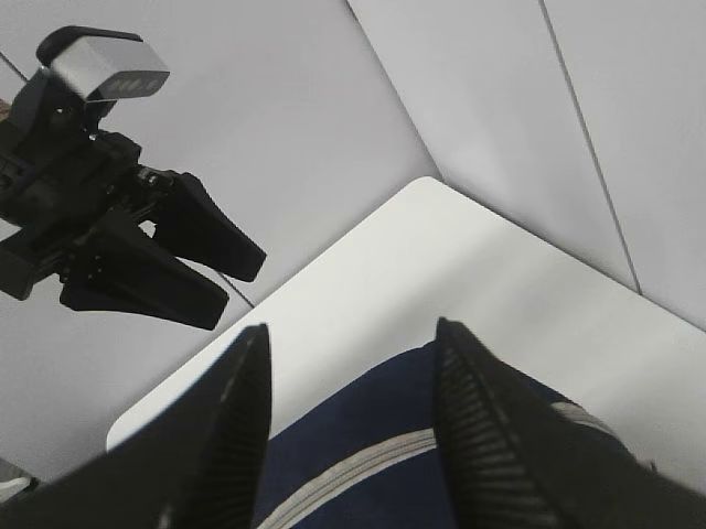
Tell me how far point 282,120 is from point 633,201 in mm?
454

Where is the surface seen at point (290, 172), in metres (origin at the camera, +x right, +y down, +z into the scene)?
(-0.089, -0.100, 0.745)

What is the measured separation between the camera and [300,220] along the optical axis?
2.576ft

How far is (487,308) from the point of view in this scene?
0.559 m

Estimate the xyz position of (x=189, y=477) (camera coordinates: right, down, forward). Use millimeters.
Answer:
(-20, 28, 65)

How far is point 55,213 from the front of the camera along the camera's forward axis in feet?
0.866

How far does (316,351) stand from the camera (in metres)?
0.663

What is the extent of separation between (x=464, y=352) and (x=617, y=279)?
45.5 centimetres

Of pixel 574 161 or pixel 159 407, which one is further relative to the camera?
pixel 159 407

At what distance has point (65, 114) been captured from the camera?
27.1 cm

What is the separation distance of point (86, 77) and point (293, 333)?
19.71 inches

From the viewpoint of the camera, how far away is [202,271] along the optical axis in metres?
0.758

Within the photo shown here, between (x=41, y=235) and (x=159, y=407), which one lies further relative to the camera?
(x=159, y=407)

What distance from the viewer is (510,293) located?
55.6cm

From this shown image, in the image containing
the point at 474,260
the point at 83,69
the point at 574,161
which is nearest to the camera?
the point at 83,69

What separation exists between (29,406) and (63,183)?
0.618 m

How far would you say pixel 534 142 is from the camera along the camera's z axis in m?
0.464

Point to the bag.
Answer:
[376,441]
